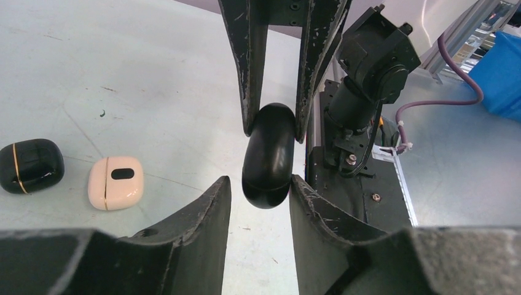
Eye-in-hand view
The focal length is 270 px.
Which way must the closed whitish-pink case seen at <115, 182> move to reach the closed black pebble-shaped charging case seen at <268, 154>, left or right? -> Right.
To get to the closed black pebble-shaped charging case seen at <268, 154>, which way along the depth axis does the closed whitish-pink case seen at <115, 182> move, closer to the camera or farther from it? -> Closer.
